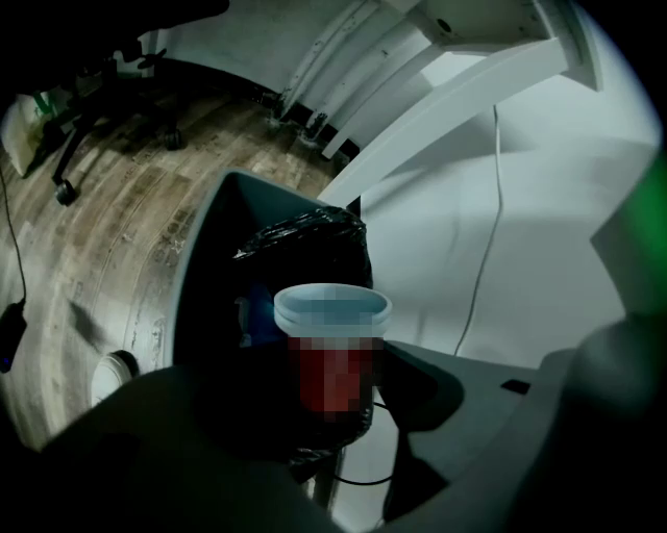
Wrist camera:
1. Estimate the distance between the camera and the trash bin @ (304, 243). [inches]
About 7.0 in.
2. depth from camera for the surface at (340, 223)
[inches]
About 7.3 in.
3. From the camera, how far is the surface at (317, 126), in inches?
About 23.6 in.
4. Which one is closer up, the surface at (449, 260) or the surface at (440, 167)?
The surface at (449, 260).
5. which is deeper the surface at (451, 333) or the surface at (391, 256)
The surface at (391, 256).
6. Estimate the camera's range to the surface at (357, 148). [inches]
About 30.6 in.
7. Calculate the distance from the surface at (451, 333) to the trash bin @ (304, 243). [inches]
About 11.3 in.
